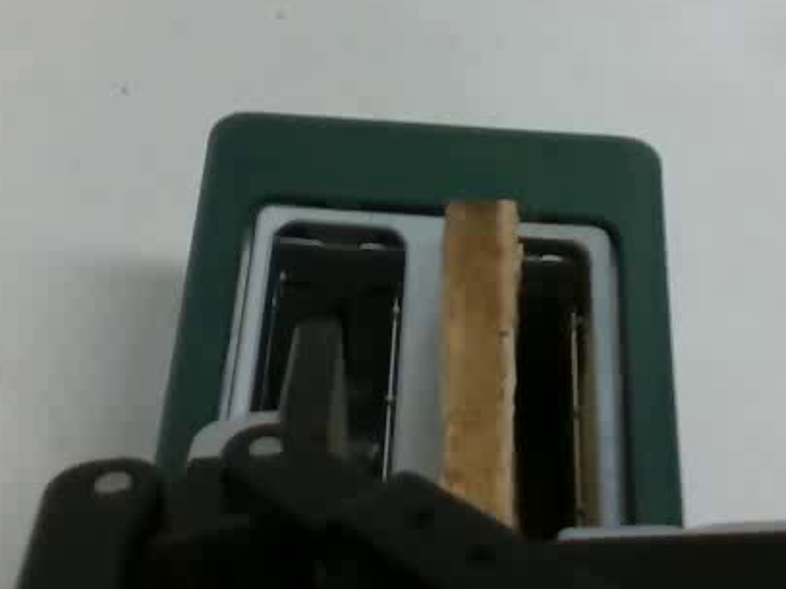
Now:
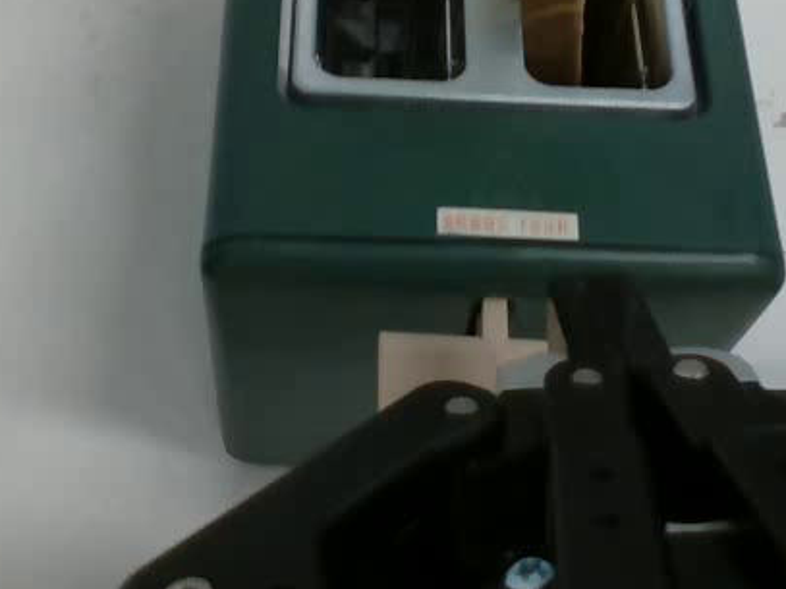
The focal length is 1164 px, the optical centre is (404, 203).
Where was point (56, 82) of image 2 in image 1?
[20, 479]
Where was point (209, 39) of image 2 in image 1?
hidden
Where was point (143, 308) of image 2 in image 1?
out of view
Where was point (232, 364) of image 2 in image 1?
out of view
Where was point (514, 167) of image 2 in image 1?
out of view
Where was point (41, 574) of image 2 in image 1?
out of view
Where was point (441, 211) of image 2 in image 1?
out of view
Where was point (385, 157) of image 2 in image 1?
out of view
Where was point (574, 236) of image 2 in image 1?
out of view
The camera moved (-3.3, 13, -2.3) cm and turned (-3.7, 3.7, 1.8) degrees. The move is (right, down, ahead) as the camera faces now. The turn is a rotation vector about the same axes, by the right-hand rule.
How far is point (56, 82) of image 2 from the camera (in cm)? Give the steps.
Same point in image 1: (20, 479)
Lens distortion: small
Without the rotation = (20, 479) rotated by (3.7, -3.7, -1.8) degrees = (-52, 419)
Disparity in y = 419 - 82 = 337 px
Pixels from centre = 419 - 203 = 216 px
Depth = (focal length * move down - pixels from centre * move ahead) / disparity = (1164 * 13 - 216 * (-2.3)) / 337 = (15132 - (-496.8)) / 337 = 15628.8 / 337 = 46.4 cm
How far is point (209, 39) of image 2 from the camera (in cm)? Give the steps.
Same point in image 1: hidden, so can't triangulate
Depth: about 48.2 cm
